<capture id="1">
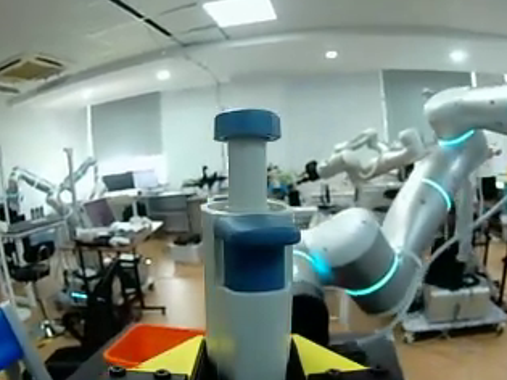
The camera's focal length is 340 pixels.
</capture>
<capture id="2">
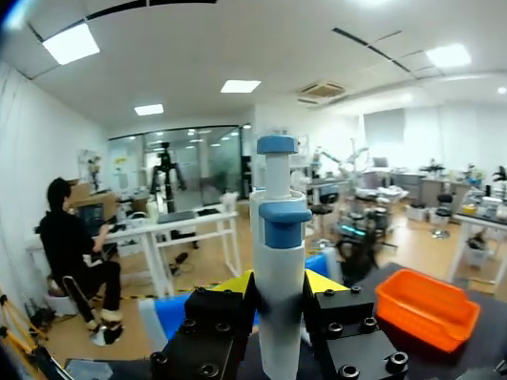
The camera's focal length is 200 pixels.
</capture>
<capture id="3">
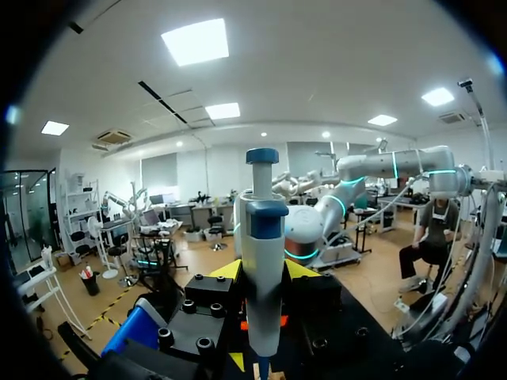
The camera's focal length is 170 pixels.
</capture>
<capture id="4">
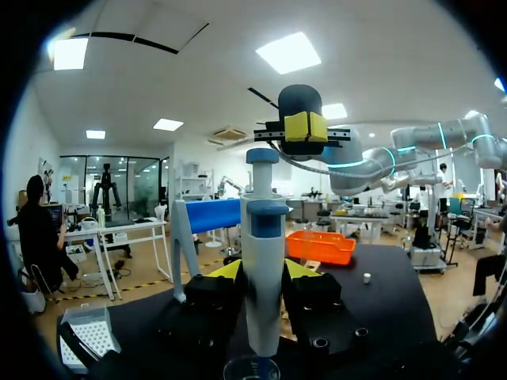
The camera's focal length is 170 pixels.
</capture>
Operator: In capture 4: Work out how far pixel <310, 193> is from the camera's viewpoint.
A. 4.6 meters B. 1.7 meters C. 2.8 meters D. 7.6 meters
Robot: A. 4.6 meters
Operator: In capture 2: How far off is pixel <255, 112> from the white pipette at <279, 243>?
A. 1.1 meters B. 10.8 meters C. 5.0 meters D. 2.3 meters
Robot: C. 5.0 meters
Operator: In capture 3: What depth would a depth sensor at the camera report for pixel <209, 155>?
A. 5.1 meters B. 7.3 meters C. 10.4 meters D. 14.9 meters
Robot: A. 5.1 meters
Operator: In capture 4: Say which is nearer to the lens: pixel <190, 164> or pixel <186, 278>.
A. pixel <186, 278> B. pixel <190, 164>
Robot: A. pixel <186, 278>
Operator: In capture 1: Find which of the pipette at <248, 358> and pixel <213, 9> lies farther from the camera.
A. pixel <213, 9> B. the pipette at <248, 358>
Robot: A. pixel <213, 9>
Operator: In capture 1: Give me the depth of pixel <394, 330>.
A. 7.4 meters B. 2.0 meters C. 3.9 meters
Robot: B. 2.0 meters
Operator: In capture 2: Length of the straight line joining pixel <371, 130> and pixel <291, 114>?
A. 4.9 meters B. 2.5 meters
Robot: B. 2.5 meters
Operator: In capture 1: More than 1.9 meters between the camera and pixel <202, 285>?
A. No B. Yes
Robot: B. Yes
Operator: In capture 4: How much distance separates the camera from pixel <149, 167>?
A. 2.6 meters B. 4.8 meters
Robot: B. 4.8 meters
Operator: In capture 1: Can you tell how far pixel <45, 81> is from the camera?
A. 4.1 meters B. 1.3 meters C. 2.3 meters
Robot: A. 4.1 meters
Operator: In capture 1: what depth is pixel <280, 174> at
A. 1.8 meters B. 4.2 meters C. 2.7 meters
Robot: B. 4.2 meters
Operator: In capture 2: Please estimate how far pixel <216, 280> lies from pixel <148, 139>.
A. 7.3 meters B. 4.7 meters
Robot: B. 4.7 meters
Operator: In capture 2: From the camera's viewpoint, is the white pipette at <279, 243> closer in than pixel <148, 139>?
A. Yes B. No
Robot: A. Yes
